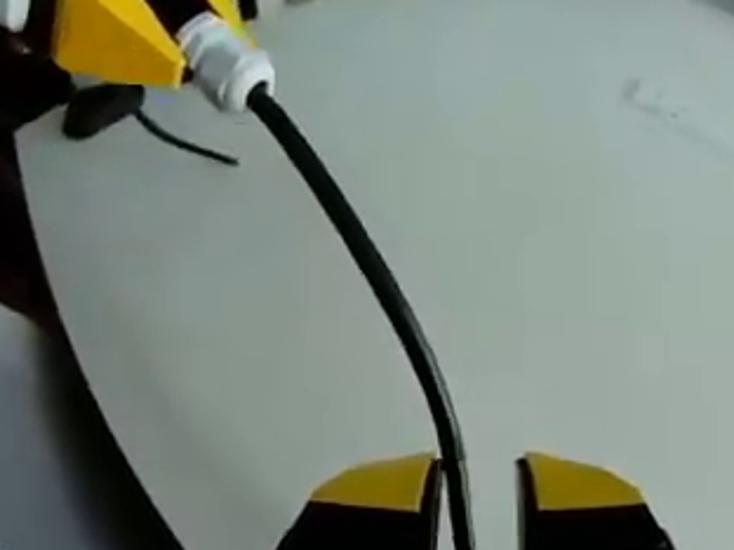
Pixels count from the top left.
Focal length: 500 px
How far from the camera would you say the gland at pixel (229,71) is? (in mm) 113 mm.
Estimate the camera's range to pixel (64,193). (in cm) 39.7 cm.
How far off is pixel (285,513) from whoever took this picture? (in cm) 23.6 cm.
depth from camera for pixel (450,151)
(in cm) 41.4 cm.
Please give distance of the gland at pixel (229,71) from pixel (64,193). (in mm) 378 mm.
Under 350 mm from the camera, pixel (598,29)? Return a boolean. False
